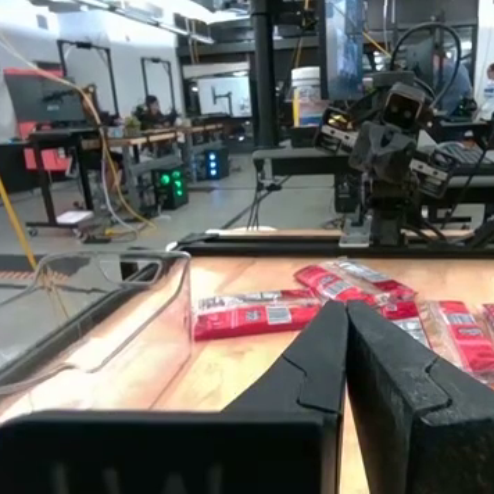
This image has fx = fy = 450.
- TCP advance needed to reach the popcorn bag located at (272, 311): 39.0 cm
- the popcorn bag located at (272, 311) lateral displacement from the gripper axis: 5.2 cm left
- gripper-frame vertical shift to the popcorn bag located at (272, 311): 20.2 cm down
